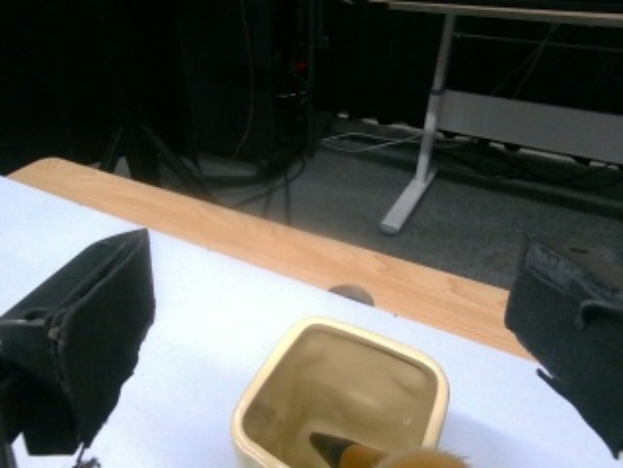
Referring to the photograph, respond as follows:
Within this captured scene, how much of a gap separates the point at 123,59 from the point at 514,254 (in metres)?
1.468

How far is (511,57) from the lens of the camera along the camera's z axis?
1652 millimetres

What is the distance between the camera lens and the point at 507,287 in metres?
1.340

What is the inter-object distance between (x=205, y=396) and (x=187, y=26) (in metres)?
1.270

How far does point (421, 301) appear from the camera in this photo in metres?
0.424

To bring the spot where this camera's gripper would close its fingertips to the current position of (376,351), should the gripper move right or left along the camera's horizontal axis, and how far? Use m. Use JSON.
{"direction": "right", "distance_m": 0.031}

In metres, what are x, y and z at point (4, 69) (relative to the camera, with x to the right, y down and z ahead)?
(-0.882, -0.474, 1.158)

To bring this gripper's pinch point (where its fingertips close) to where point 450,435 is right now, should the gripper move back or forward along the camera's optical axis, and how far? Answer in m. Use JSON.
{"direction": "forward", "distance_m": 0.182}

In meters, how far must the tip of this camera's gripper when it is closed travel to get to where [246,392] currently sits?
0.108

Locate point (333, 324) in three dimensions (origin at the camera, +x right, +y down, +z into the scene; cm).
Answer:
(1.1, 4.8, 22.6)

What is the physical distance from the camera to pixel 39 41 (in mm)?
1231

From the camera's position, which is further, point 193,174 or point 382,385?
point 193,174

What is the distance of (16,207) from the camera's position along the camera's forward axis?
0.504 m

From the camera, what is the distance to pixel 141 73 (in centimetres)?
141.8

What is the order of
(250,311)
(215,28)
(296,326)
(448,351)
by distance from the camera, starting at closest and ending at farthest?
(296,326) < (448,351) < (250,311) < (215,28)

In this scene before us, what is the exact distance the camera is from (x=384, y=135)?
2190 mm

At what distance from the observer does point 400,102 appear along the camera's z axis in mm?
2176

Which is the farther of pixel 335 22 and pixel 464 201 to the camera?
pixel 335 22

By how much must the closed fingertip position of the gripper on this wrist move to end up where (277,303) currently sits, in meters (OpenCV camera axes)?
(-0.034, 0.057, 0.275)

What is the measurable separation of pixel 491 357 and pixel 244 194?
147.9cm

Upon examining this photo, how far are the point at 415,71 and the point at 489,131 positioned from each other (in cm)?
64.0

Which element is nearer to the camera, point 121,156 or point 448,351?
point 448,351

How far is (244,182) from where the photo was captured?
1730 mm

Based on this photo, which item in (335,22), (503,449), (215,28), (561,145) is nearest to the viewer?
(503,449)

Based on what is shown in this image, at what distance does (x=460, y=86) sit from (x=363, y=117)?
2.020 ft

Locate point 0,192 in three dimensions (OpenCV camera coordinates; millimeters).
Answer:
(-411, -55, 532)

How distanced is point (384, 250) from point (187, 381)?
1.199 meters
